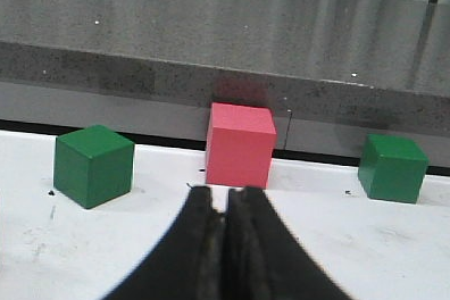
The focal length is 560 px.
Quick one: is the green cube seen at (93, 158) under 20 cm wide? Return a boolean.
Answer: true
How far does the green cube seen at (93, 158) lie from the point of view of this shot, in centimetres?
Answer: 45 cm
